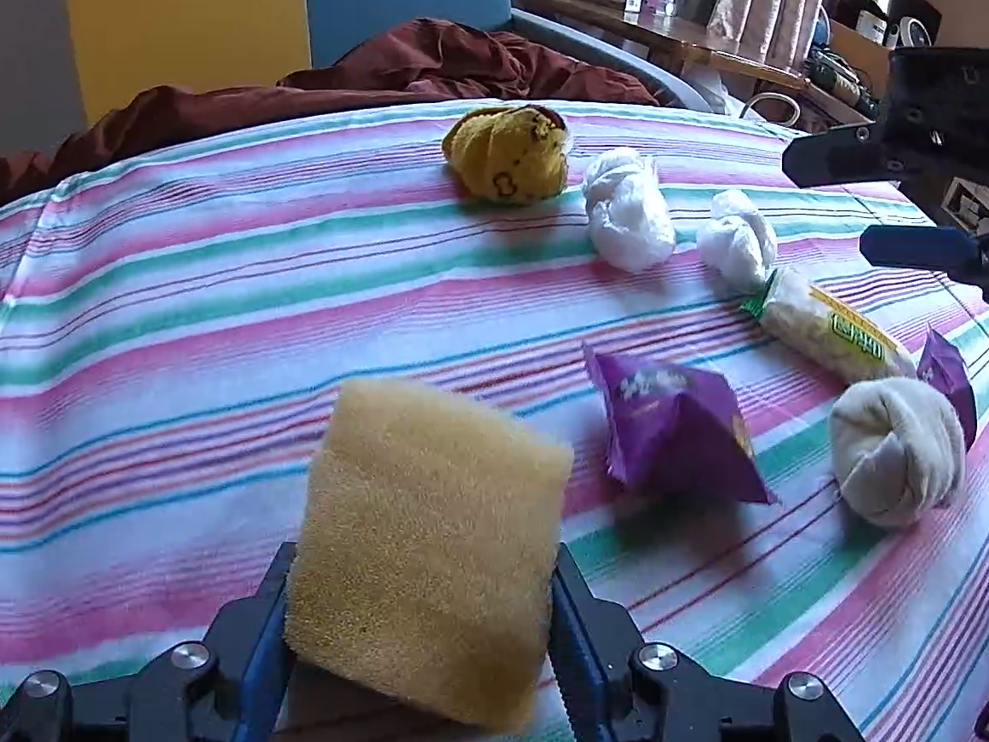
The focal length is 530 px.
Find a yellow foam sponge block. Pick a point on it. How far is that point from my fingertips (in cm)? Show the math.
Where the fingertips would meet: pixel (419, 554), depth: about 13.1 cm
Yellow foam sponge block: pixel (428, 553), depth: about 10.2 cm
Ahead = object depth - fingertip depth = 10.2 - 13.1 = -2.9 cm
Right of the fingertips: about 0.2 cm
Down from the fingertips: about -0.8 cm
Total distance = sqrt(ahead^2 + right^2 + down^2) = sqrt((-2.9)^2 + 0.2^2 + (-0.8)^2) = 3.0 cm
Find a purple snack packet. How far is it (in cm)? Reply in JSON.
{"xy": [666, 435], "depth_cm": 13.4}
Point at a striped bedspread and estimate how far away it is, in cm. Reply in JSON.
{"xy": [186, 297], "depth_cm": 20.2}
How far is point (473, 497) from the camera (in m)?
0.109
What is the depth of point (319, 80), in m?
0.458
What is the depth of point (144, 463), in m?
0.151
